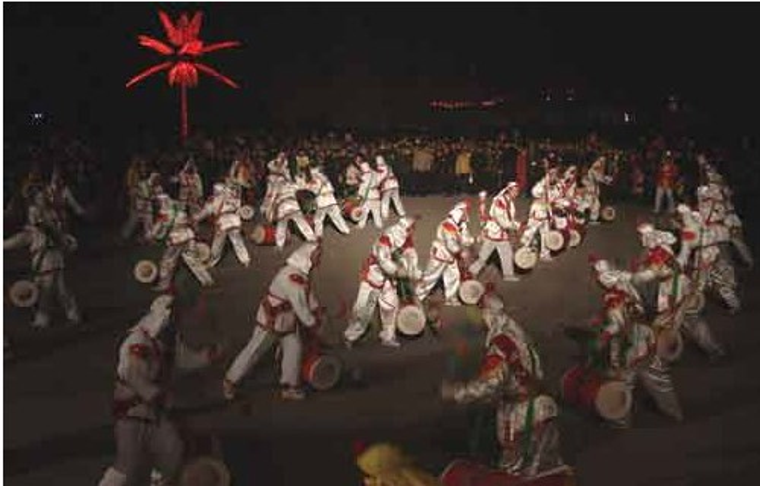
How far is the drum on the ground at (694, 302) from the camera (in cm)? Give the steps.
Edges: (694, 291), (694, 314)
True size ~ 24.1 cm
Size in the image = 314 - 291 = 23 px
Focal length ~ 960 px
Depth = focal length * true size / size in the image = 960 * 24.1 / 23 = 1005.9 cm
